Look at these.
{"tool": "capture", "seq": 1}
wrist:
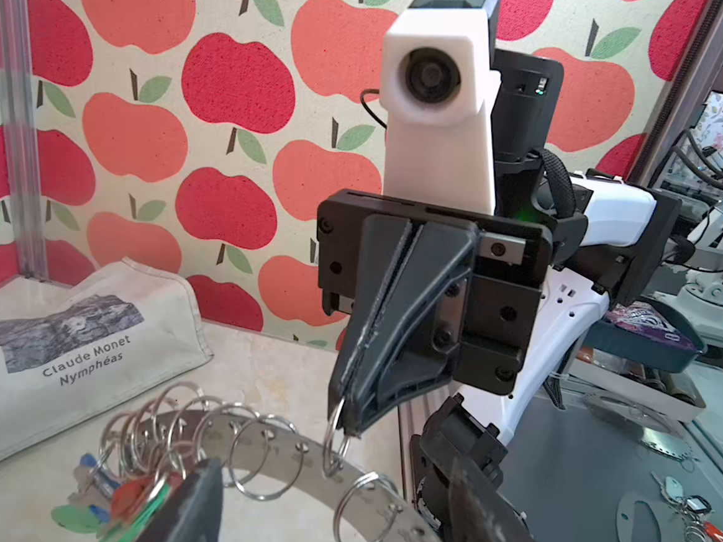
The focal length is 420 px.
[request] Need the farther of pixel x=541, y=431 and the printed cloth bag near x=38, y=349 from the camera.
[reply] pixel x=541, y=431
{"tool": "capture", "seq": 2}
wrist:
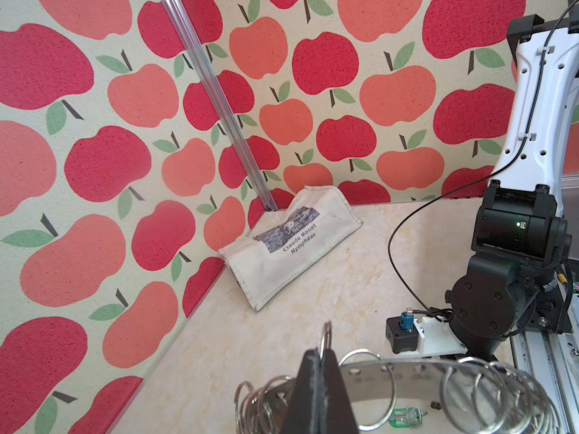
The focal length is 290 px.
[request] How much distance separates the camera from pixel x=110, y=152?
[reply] 68.9 cm
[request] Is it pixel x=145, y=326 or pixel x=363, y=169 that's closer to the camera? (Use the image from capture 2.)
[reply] pixel x=145, y=326
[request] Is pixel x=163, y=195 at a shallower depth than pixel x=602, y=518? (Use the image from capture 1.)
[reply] no
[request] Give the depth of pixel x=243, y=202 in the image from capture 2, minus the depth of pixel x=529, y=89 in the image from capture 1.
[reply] 80.9 cm
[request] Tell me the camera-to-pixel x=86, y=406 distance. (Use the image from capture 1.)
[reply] 52.1 cm
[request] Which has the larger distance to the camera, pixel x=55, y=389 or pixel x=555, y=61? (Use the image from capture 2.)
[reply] pixel x=55, y=389
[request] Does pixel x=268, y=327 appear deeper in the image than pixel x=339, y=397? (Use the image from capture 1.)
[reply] yes
